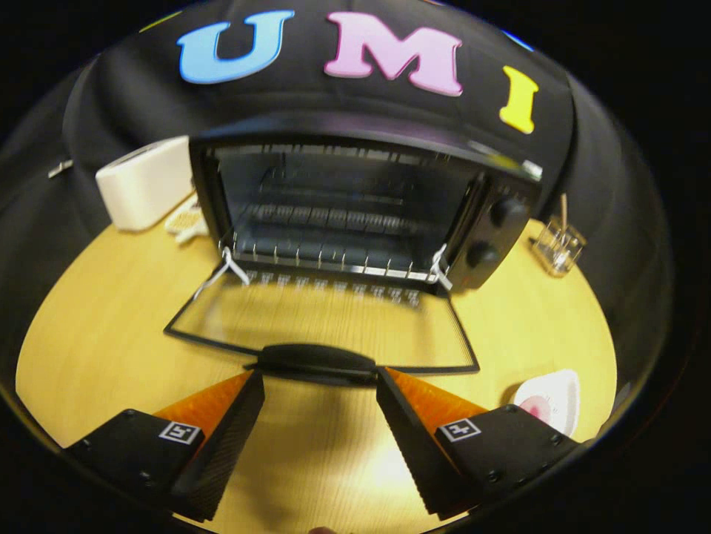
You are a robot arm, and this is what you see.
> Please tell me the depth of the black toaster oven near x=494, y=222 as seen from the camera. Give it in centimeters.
Looks like 21.5 cm.
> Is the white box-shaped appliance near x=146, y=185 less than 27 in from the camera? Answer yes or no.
Yes.
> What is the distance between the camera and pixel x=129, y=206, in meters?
I'd say 0.272 m.
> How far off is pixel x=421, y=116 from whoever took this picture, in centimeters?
Its depth is about 49.6 cm.
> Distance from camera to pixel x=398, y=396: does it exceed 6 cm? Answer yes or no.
Yes.
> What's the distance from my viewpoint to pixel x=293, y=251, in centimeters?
That's 25.8 cm.
